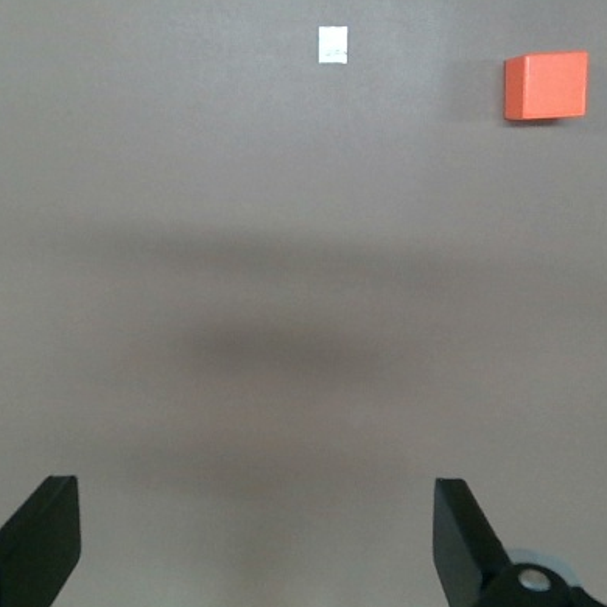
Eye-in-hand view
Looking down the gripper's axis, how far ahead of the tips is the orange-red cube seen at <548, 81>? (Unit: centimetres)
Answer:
Close to 31.9 cm.
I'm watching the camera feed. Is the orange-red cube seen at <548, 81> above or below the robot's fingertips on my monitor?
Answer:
In the image, the orange-red cube seen at <548, 81> is above the robot's fingertips.
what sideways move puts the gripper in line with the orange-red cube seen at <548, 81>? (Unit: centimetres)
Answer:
Looks like 20.6 cm to the right.
